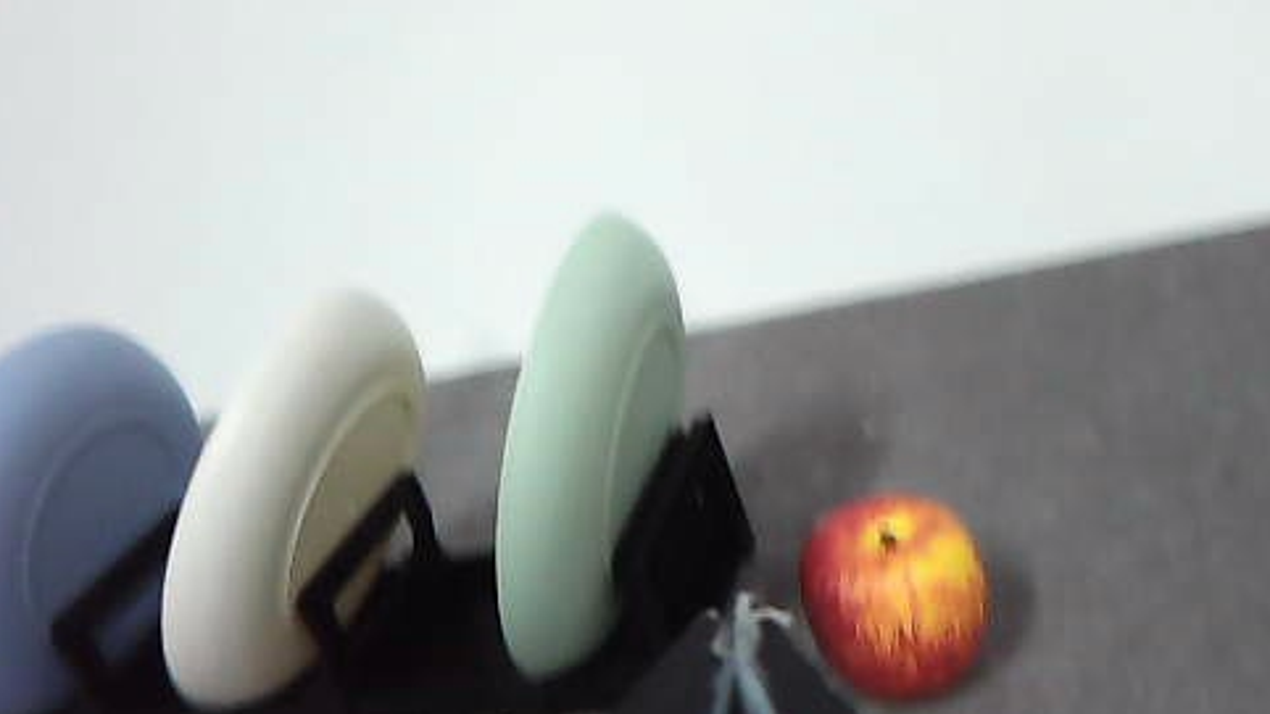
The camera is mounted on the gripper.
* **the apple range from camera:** 0.425m
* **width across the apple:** 0.069m
